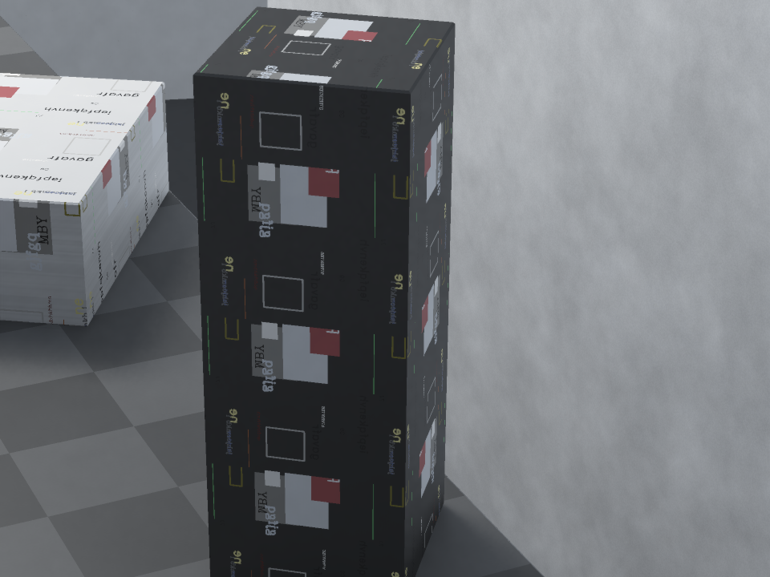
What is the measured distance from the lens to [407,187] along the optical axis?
0.66 metres

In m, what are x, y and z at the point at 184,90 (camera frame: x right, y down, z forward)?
(-0.359, -0.356, 3.667)

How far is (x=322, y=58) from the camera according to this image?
67.8 centimetres

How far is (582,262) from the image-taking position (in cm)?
110.4

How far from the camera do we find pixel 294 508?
0.73 m

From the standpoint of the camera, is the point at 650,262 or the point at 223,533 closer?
the point at 223,533

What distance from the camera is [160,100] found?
1048 millimetres

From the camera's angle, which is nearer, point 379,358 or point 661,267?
point 379,358

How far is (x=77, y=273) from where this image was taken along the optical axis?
36.39 inches

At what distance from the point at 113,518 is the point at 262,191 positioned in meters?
0.18

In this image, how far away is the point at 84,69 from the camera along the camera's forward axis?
3.62 meters

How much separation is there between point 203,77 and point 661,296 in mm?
428

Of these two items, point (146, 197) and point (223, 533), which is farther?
point (146, 197)

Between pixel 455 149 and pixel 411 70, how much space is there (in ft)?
1.82

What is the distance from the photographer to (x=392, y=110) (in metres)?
0.65

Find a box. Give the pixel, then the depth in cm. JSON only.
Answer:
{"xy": [325, 290], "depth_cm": 68.7}

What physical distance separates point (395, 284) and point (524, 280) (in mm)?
497

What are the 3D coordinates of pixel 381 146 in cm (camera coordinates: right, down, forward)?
(-0.1, -4.6, 66.0)
